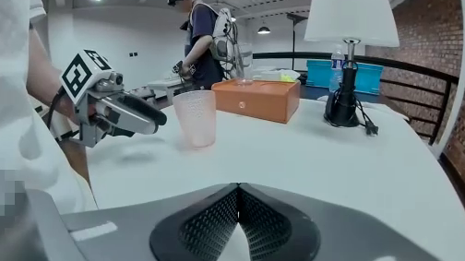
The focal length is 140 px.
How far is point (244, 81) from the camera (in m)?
0.438
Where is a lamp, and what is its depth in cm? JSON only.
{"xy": [347, 22], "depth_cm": 17.3}
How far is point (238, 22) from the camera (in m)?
4.734
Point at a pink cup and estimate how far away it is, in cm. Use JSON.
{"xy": [195, 118], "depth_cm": 22.5}
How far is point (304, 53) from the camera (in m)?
1.463
